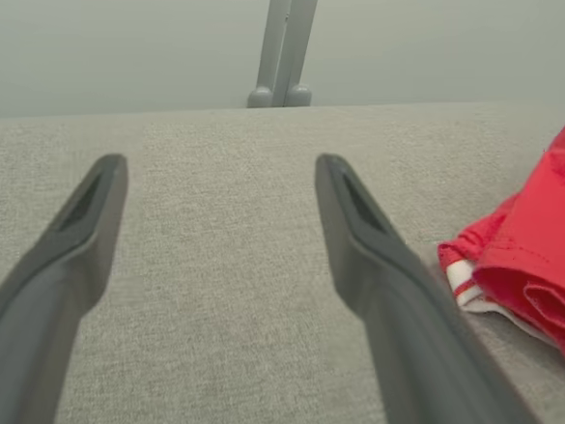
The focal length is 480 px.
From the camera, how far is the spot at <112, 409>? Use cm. About 17.6 cm.
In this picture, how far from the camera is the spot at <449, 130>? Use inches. The spot at <449, 130> sits about 16.8 in away.
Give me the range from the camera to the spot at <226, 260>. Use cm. Around 24.3 cm.
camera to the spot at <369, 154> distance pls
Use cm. I'd say 36.0 cm.
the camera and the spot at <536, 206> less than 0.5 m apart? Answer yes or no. yes
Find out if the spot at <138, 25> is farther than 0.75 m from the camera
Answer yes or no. no
